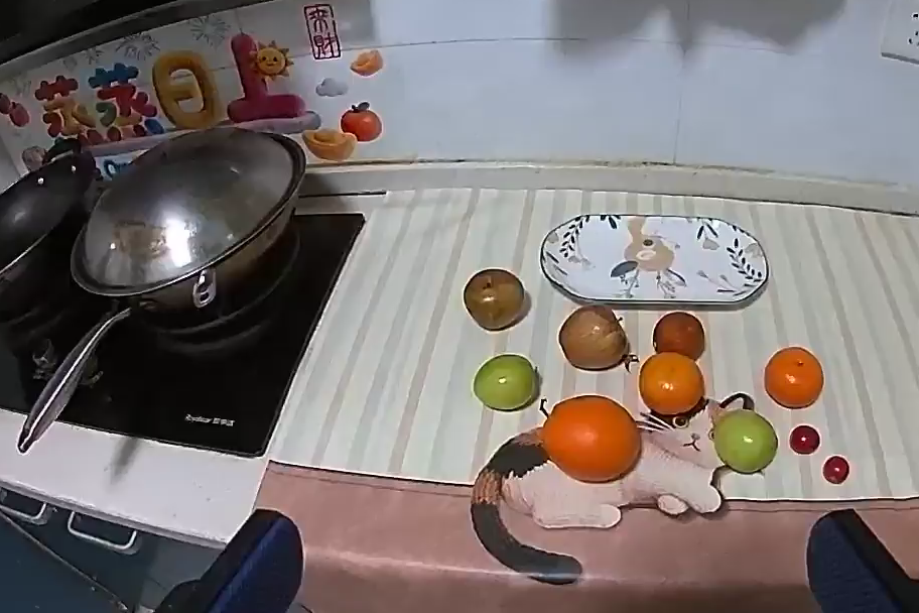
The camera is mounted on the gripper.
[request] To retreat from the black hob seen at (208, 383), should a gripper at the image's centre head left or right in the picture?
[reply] Right.
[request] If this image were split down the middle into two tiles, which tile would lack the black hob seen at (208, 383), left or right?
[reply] Right.
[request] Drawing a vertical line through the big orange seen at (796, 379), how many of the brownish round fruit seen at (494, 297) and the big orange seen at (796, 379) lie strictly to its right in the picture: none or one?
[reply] None.
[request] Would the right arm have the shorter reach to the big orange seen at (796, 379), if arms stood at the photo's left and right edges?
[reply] Yes.
